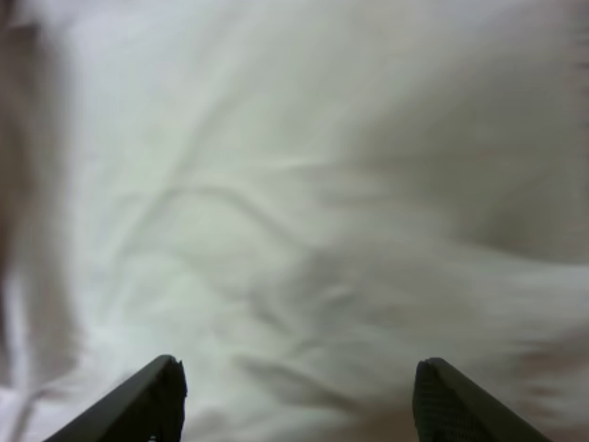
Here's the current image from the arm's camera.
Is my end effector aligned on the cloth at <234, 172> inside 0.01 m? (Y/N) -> N
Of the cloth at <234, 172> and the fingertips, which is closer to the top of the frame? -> The cloth at <234, 172>.
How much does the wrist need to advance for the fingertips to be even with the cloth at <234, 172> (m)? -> About 0.10 m.
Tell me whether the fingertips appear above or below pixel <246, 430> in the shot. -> Above.
